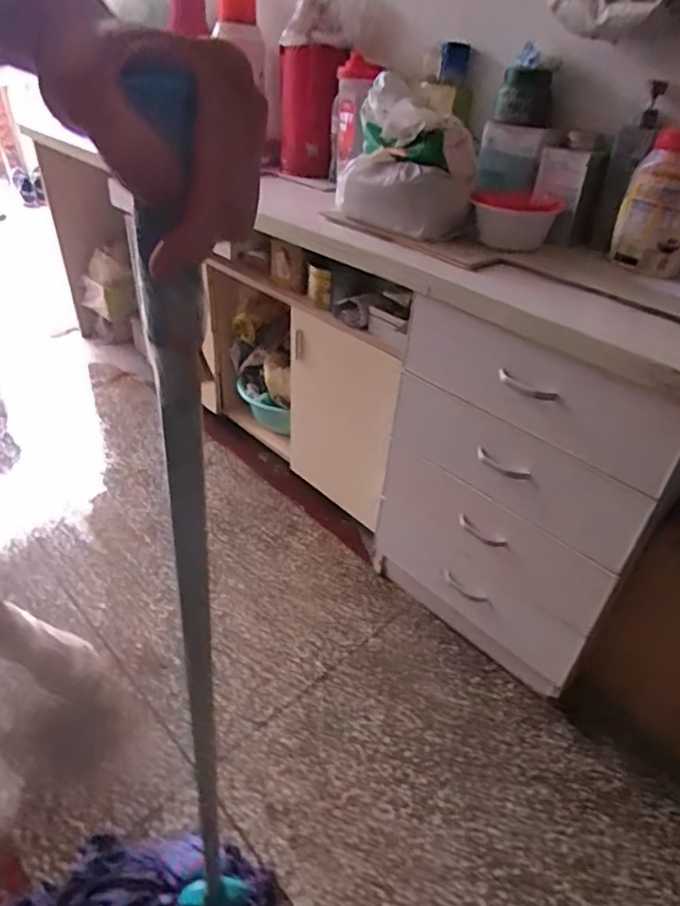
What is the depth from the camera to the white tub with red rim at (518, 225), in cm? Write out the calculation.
Edge pixels: (472, 203), (564, 206)
Real span parallel to the image plane ≈ 17.5 cm
Span in the image = √((564 − 472)² + (206 − 203)²) = 92 px
Focal length ≈ 590 px
Depth = focal length × real span ÷ span in the image = 590 × 17.5 ÷ 92 = 112.2 cm
